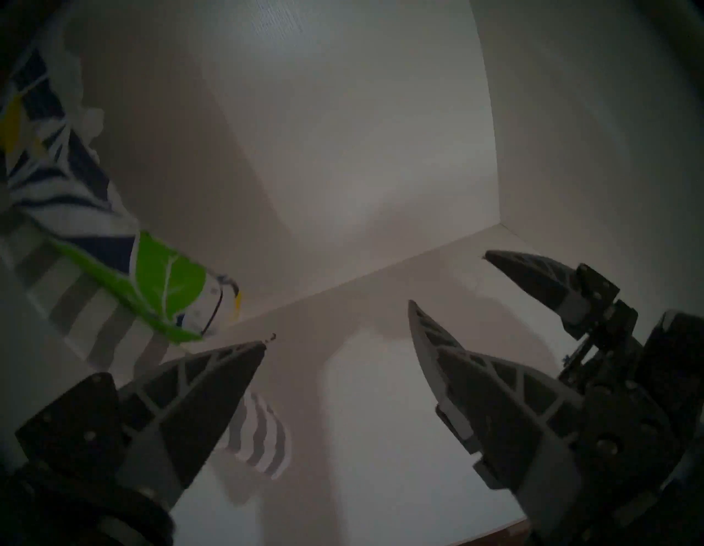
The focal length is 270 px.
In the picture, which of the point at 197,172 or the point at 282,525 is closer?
the point at 282,525

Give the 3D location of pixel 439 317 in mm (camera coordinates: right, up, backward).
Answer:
(163, -84, -483)

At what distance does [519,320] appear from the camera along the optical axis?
0.419 m

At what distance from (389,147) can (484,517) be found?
1.885 feet

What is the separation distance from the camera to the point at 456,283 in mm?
533

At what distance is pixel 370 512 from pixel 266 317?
0.476 metres

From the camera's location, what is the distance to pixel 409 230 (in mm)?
604

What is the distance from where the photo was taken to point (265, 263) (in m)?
0.592

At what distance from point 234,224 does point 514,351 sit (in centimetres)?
55.0

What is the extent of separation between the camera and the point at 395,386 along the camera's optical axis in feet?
1.349

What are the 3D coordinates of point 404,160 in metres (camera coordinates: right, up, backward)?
(0.107, 0.217, -0.513)

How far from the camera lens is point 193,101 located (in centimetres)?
39.5

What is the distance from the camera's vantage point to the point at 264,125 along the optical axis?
17.28 inches

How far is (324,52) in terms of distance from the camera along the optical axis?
39.0 cm

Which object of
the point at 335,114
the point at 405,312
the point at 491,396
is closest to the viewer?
the point at 491,396

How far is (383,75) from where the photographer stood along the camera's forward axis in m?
0.423

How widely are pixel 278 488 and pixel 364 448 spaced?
0.139m

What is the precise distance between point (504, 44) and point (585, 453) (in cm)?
54.6

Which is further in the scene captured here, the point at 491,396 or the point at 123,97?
the point at 123,97

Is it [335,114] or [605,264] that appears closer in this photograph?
[605,264]

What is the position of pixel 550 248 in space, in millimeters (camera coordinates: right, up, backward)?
(380, 44, -470)

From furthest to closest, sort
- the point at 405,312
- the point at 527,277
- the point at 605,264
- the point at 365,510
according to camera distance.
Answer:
the point at 405,312, the point at 605,264, the point at 365,510, the point at 527,277

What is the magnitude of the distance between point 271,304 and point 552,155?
2.115ft
